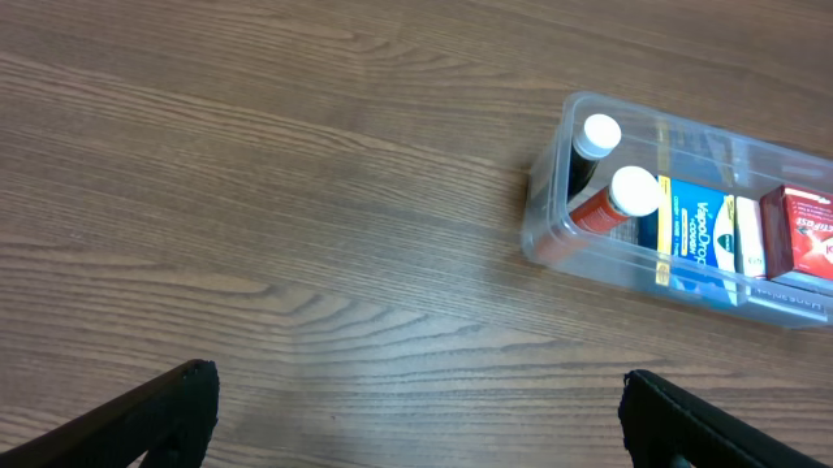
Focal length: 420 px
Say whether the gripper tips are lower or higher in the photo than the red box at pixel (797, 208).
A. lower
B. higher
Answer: A.
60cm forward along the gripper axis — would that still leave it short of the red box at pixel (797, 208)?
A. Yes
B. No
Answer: B.
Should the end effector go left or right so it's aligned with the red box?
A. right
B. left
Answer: A.
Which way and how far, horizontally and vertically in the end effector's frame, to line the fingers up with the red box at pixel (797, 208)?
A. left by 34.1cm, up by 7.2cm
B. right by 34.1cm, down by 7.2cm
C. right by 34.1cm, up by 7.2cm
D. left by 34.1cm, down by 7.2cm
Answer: B.
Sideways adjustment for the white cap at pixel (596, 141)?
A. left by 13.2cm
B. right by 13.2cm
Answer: B.
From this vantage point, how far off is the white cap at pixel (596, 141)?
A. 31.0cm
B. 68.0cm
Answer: A.
